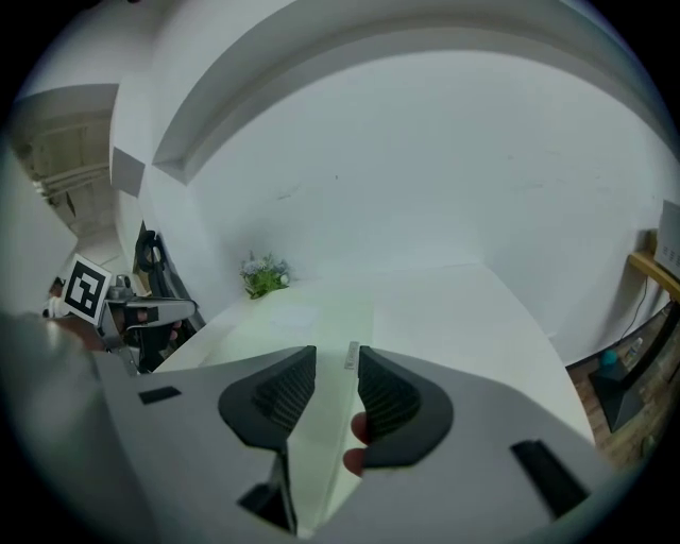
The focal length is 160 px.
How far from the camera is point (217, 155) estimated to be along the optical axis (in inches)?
17.59

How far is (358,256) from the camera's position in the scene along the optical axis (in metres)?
0.451

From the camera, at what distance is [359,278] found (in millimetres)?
459

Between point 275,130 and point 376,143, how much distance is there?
0.976 ft

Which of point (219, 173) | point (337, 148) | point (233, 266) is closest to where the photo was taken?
point (337, 148)

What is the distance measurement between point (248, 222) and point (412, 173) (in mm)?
546

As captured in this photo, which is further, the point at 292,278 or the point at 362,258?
the point at 292,278

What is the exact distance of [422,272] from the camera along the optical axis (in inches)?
15.63

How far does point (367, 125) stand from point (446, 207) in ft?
0.886

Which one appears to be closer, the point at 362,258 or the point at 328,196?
the point at 328,196

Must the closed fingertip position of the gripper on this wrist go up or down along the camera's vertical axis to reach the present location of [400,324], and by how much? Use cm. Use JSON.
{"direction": "down", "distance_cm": 5.1}

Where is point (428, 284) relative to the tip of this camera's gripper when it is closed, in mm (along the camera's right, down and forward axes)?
(214, -16, 245)

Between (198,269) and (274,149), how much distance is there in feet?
2.156

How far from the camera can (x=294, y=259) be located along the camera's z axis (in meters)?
0.526

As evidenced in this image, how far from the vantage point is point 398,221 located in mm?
377

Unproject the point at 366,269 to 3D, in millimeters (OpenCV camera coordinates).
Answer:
(72, 2, 461)

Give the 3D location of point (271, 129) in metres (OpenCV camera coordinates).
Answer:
(-0.205, -0.411, 0.361)

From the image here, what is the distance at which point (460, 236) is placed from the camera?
34.0cm

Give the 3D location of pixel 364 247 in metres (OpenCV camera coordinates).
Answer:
(0.065, -0.060, 0.433)

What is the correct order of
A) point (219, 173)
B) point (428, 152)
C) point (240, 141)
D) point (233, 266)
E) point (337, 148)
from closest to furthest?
1. point (428, 152)
2. point (337, 148)
3. point (240, 141)
4. point (219, 173)
5. point (233, 266)

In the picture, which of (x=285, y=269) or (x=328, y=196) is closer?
(x=328, y=196)

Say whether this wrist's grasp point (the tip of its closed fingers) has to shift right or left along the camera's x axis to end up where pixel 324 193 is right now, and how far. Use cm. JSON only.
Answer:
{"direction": "left", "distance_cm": 3.8}

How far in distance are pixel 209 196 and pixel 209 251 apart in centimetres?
28.8

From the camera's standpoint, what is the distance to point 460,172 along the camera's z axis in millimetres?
282

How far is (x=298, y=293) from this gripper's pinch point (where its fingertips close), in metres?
0.391

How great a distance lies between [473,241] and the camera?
13.12 inches

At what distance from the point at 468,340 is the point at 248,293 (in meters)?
0.670
